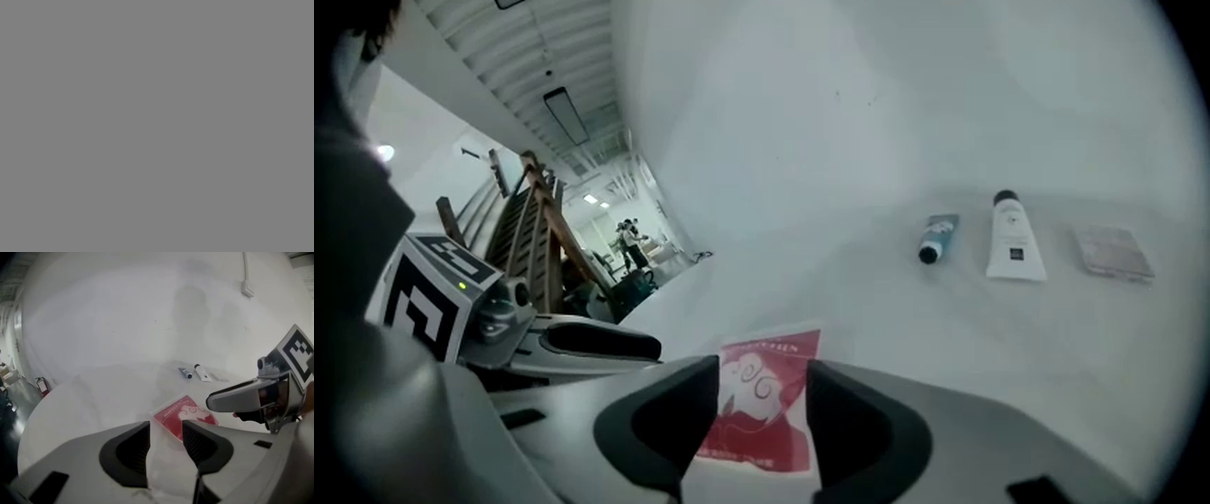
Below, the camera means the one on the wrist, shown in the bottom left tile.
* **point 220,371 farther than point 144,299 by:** 9.6 centimetres
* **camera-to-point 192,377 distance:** 32.9 centimetres
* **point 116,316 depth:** 39.4 centimetres
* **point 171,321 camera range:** 39.6 centimetres
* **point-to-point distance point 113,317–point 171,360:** 40.4 centimetres
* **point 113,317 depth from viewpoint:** 39.7 centimetres
